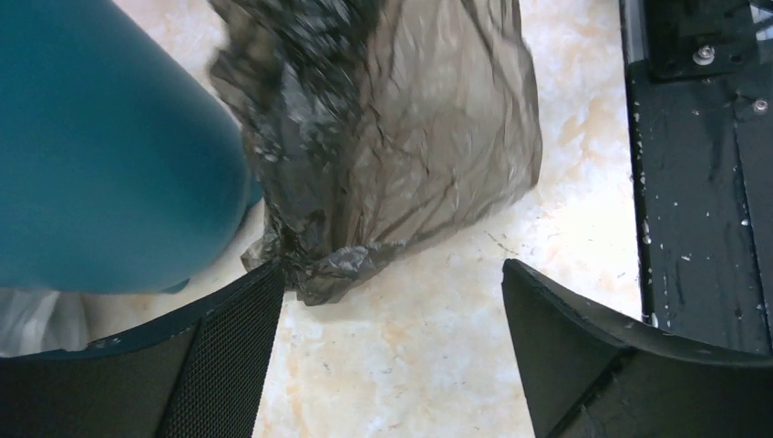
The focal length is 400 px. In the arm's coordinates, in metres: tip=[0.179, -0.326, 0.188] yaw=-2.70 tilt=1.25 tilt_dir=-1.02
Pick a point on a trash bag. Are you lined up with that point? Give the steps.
Trash bag: at (376, 91)
Where the gripper would land, going straight down: (466, 319)
Offset right in the picture ~ -0.014 m
Offset up in the picture ~ 0.097 m
Picture right, in the arm's axes = (cos(yaw), sin(yaw)) = (cos(-2.70), sin(-2.70)) = (-0.904, -0.427)
Picture up, in the arm's axes = (-sin(yaw), cos(yaw)) = (0.427, -0.904)
Move = offset right * picture right + offset up * picture up = -0.014 * (-0.904, -0.427) + 0.097 * (0.427, -0.904) = (0.054, -0.082) m
New position = tip + move = (0.179, -0.326) + (0.054, -0.082) = (0.233, -0.408) m
Distance to move = sqrt(0.054**2 + (-0.082)**2) = 0.098 m
Lined up (within 0.02 m)? 0.098 >= 0.02, so no
